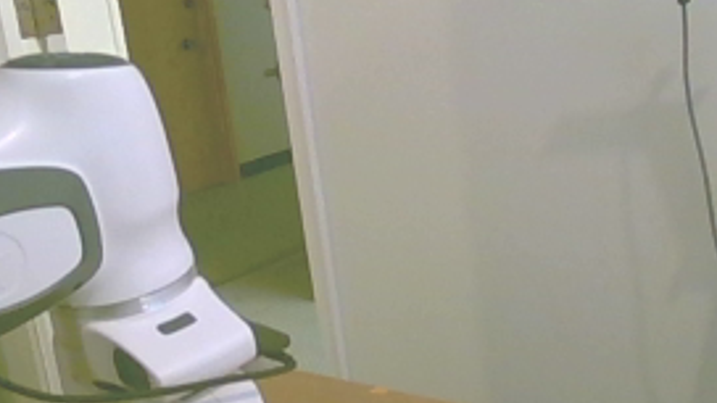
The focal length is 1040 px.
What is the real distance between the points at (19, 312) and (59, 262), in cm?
3.1
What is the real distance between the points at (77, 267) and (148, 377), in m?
0.070
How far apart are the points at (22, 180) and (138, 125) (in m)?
0.073
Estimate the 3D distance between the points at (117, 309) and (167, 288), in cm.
3.0
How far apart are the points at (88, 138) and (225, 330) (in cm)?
12.7
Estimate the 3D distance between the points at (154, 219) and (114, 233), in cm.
2.4
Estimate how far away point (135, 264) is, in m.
0.564
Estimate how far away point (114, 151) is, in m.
0.541
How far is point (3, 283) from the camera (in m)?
0.498
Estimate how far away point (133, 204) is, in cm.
55.2
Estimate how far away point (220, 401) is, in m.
0.556
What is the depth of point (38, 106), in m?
0.521
